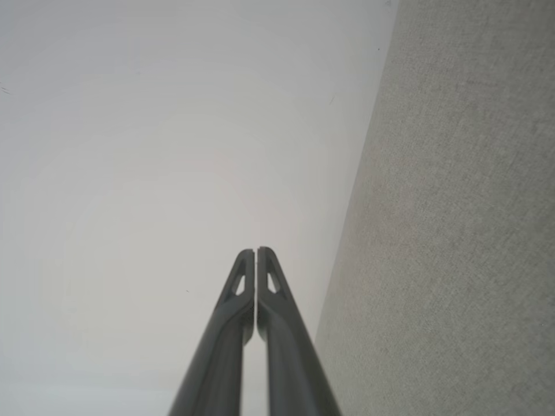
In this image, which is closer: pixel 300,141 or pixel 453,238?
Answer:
pixel 453,238
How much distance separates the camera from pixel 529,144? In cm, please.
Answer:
15.6
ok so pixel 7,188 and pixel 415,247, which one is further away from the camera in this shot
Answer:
pixel 7,188
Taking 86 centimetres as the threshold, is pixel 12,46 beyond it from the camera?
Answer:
No.
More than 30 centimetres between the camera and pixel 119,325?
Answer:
Yes.
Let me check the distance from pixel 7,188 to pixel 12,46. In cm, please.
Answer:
25.1
